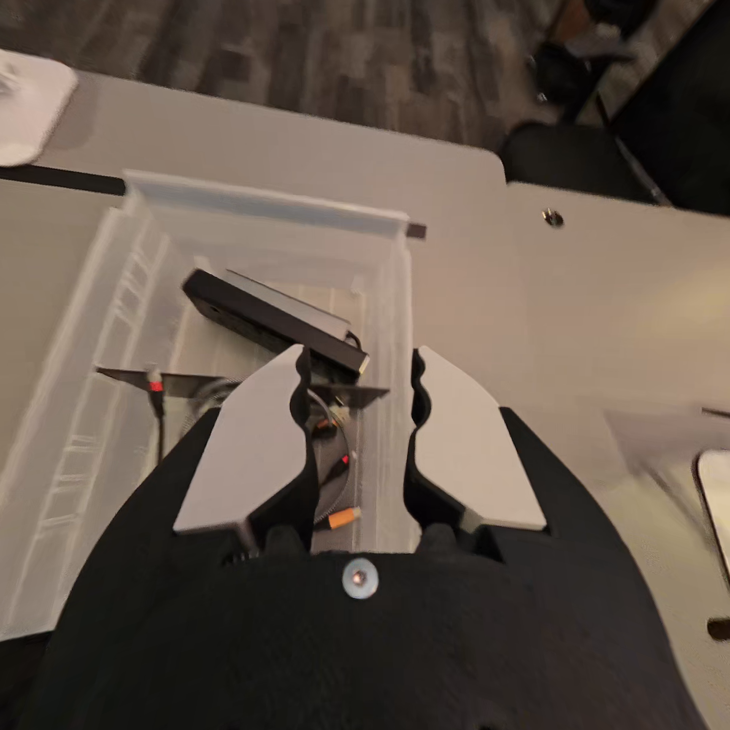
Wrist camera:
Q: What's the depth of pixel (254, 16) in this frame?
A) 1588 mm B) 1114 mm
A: A
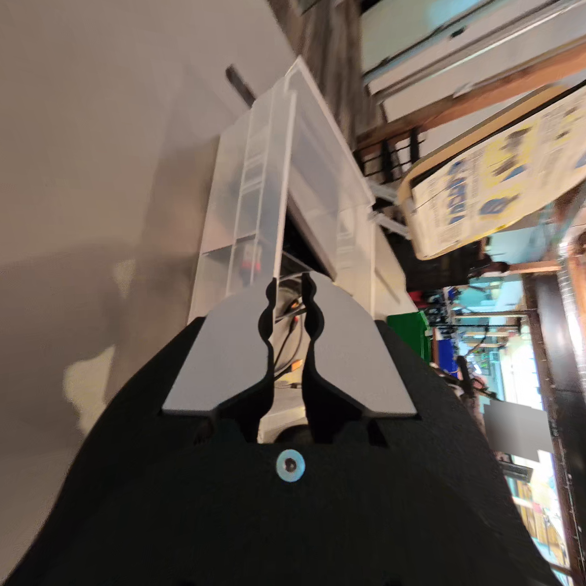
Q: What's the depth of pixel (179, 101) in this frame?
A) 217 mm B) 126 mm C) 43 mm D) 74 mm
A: A
